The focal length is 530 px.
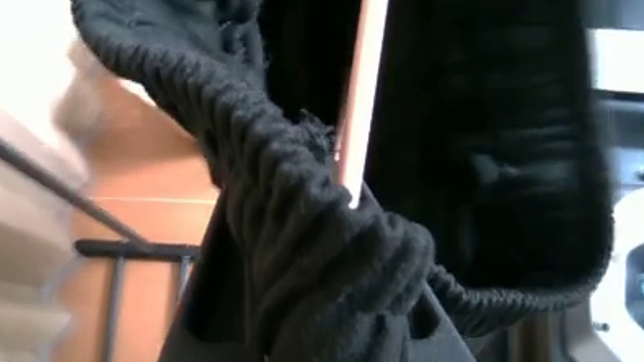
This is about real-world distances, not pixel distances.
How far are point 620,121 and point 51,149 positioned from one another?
1100 millimetres

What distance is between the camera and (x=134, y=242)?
1291 mm

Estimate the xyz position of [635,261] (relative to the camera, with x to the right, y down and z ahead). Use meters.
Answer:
(0.206, 0.054, 0.380)

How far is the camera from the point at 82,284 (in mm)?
1281

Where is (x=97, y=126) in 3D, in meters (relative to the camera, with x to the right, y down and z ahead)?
(-0.593, -0.146, 1.341)

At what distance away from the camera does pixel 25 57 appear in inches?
39.64

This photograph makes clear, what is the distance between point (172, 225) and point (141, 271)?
0.143 metres

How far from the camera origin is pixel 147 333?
4.051 feet

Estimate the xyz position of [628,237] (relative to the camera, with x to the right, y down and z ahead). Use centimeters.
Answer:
(20.1, 3.8, 37.9)

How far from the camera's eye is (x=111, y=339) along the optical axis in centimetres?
123.1

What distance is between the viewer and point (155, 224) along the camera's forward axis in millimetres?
1357

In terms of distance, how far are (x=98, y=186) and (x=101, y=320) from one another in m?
0.368

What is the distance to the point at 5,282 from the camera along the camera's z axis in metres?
1.027

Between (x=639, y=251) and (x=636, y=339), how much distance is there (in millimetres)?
59

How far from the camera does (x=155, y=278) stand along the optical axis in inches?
50.47

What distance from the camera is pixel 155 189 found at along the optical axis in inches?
54.71
